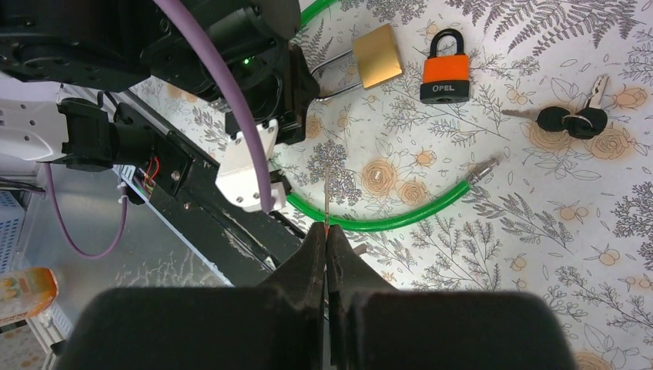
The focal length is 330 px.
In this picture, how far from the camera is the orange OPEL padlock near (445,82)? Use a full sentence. The orange OPEL padlock near (445,82) is at a depth of 316 mm.
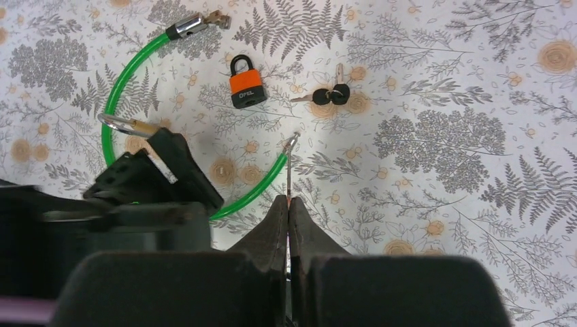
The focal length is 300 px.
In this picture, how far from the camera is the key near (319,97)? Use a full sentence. The key near (319,97) is at a depth of 389 mm.
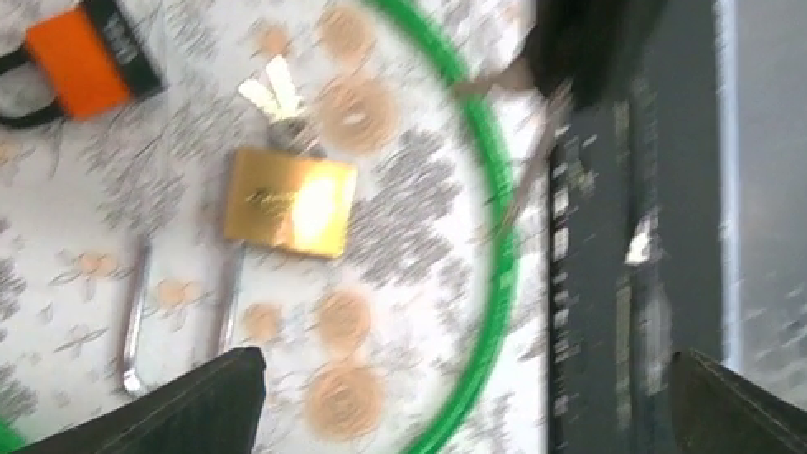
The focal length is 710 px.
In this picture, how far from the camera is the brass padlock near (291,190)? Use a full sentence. The brass padlock near (291,190) is at a depth of 336 mm.
